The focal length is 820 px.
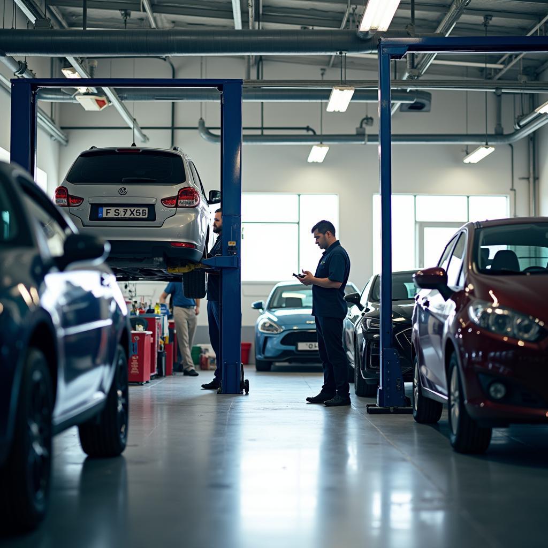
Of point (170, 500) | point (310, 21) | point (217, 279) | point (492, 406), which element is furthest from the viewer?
point (310, 21)

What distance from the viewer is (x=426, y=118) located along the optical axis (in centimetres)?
2134

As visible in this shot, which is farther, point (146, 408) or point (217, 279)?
point (217, 279)

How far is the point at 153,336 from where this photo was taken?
43.2ft

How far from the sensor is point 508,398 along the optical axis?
16.0 ft

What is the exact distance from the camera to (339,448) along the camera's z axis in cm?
586

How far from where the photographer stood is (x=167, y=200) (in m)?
8.45

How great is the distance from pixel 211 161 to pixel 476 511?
17.8m

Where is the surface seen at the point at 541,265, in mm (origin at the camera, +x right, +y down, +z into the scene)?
(2008, -66, 6191)

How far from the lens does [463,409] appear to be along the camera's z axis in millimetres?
5297

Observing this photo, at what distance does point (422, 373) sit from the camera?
22.6 feet

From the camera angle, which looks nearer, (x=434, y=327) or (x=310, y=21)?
(x=434, y=327)

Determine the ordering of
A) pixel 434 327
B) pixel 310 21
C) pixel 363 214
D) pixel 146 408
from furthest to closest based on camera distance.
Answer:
pixel 363 214 → pixel 310 21 → pixel 146 408 → pixel 434 327

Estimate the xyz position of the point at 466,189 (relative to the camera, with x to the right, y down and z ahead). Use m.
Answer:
(4.96, -2.17, 21.27)

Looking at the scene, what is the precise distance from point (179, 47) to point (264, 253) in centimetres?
883

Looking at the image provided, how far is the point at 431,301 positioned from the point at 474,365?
1437 mm

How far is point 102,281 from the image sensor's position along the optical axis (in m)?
4.75

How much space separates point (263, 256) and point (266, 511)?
17147 mm

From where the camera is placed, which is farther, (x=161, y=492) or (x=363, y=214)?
(x=363, y=214)

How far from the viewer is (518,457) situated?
5.45 meters

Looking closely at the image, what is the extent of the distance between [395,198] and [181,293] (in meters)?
8.53

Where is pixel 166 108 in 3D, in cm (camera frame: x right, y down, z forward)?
(-276, -424, 2111)

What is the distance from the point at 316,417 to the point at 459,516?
397 cm
